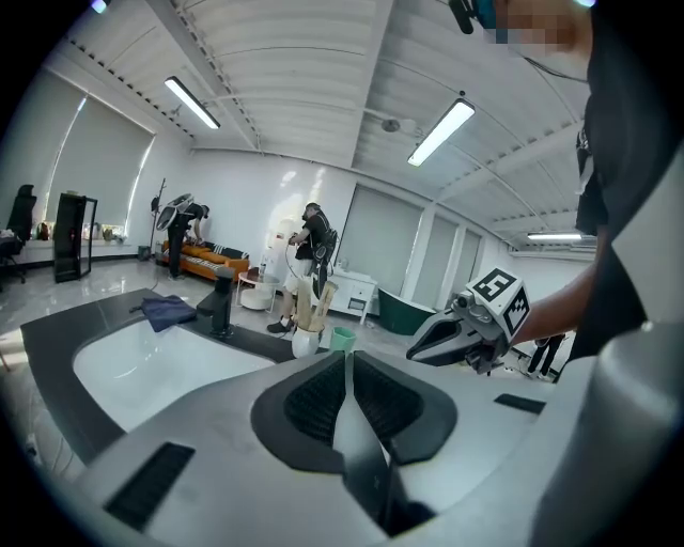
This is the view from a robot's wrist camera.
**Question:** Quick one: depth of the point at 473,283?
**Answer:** 21.7 centimeters

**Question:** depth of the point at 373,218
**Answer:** 309.4 centimeters

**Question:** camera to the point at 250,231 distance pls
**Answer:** 282.5 centimeters

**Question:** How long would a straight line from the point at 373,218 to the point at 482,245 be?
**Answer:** 295.5 centimeters

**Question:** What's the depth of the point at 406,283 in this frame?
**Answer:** 323.7 centimeters

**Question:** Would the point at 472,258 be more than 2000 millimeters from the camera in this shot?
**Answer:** Yes

